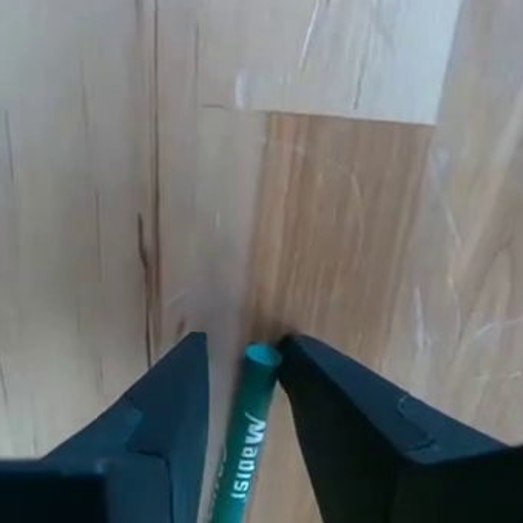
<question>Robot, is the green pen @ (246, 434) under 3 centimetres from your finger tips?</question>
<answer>yes</answer>
